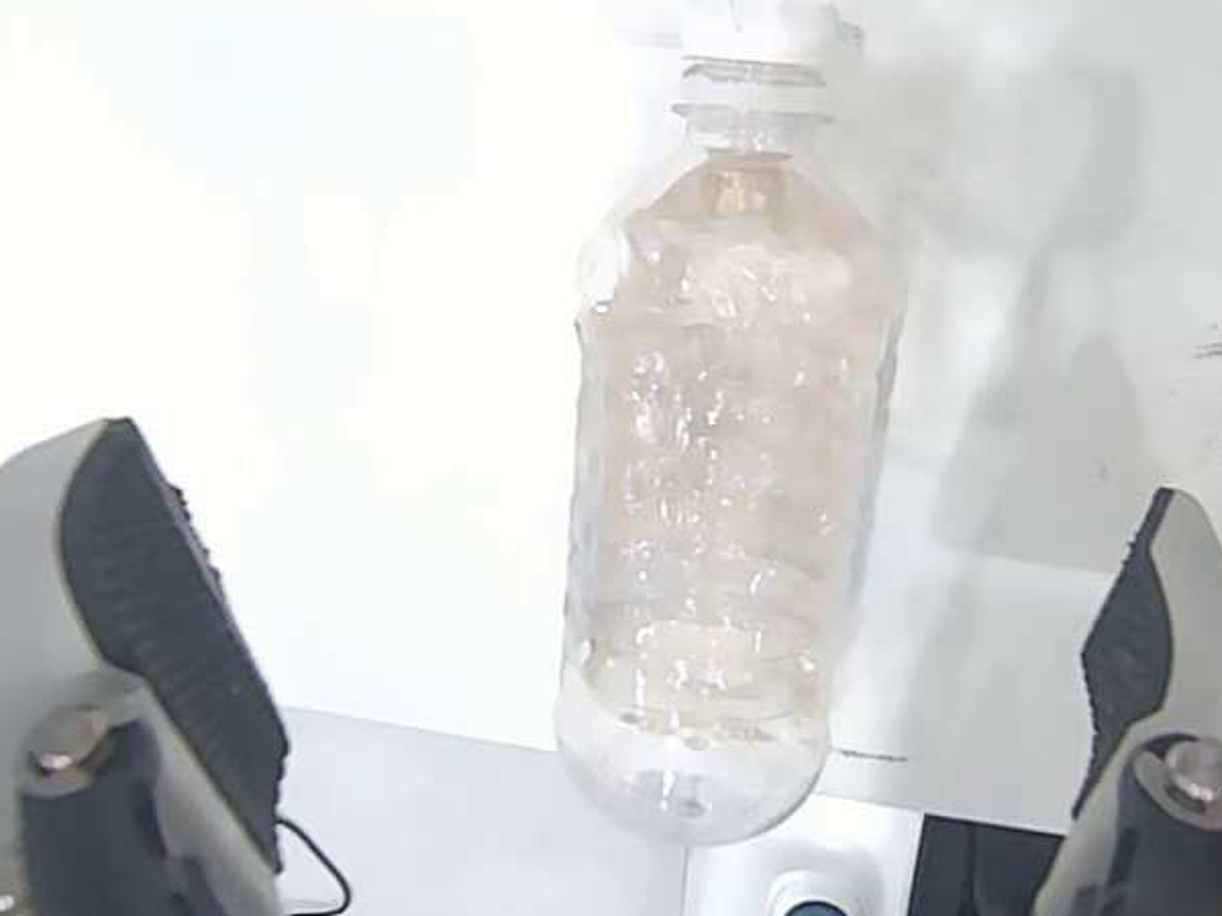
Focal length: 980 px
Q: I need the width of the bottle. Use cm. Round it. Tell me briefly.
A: It measures about 7 centimeters.
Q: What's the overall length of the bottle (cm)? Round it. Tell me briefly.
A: 18 centimeters, roughly.
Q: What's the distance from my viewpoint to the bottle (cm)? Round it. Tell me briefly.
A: Its depth is about 19 centimeters.
